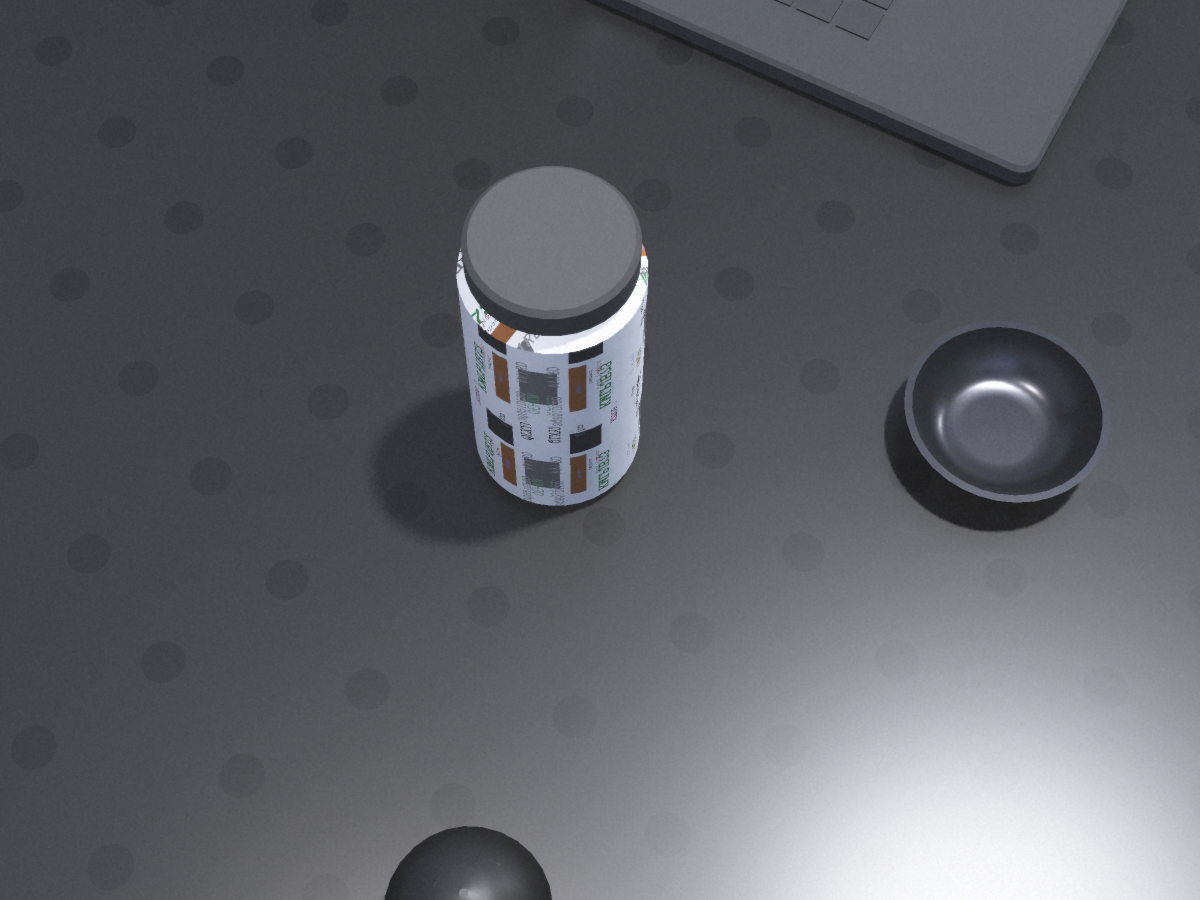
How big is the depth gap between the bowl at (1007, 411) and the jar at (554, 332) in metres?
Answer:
0.14 m
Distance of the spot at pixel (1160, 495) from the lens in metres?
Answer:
0.72 m
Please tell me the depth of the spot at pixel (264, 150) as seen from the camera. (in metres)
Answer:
0.79 m
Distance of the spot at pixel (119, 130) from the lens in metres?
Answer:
0.79 m
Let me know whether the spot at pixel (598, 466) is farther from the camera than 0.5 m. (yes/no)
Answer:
yes
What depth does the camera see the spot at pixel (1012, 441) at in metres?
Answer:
0.73 m
